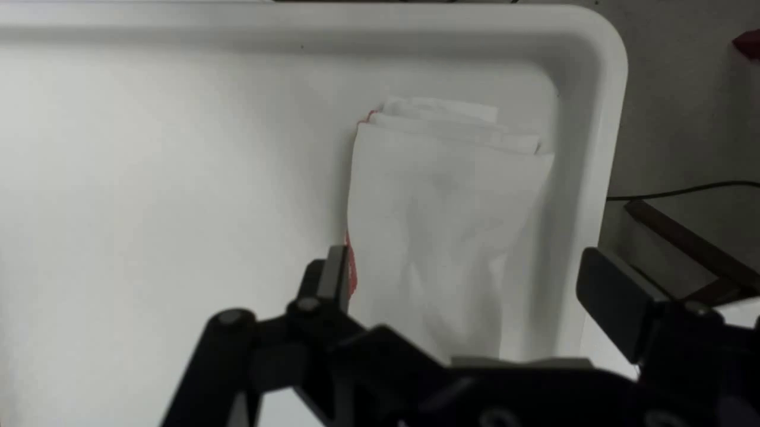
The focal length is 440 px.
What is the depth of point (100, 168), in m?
0.26
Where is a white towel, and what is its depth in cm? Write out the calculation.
Position in the image: (444, 191)
Endpoints: (348, 213), (506, 257)
Span in the image = sqrt((506 - 348)^2 + (257 - 213)^2) = 164 px
Actual span ≈ 8.8 cm
Depth = focal length * actual span / span in the image = 440 * 8.8 / 164 = 23.6 cm
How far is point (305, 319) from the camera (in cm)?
10.9
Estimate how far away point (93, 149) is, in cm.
25.7
